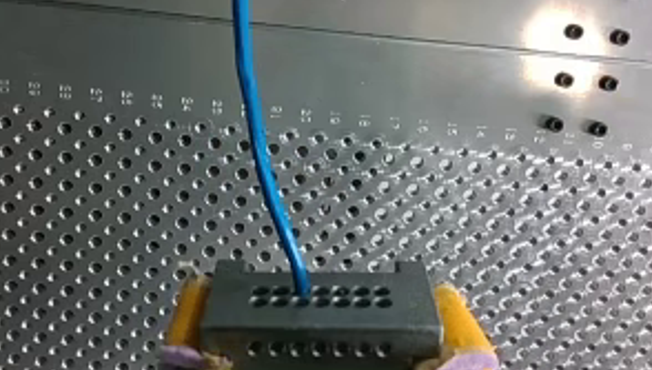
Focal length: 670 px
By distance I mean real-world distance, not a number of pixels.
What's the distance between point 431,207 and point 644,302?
17.7cm
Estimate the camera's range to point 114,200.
46.6cm
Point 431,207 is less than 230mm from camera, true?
no
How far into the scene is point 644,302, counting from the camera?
49.6cm
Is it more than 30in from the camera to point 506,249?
no
